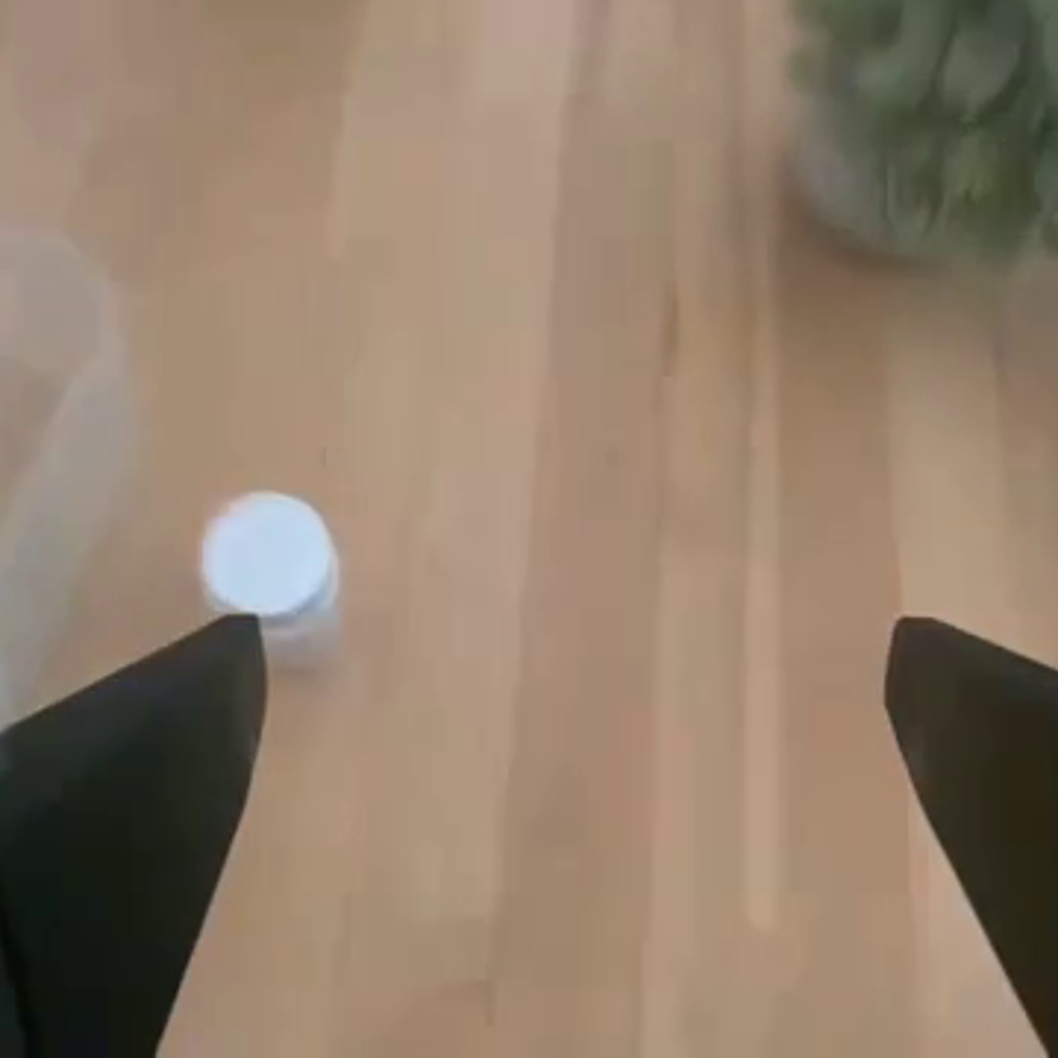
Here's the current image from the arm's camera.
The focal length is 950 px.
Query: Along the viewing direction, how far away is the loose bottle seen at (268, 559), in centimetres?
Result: Roughly 26.2 centimetres.
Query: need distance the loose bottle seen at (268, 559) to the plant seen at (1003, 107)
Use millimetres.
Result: Roughly 261 millimetres.
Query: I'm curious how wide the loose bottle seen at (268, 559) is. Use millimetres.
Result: Roughly 38 millimetres.
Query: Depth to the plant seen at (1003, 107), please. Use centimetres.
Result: Roughly 28.9 centimetres.
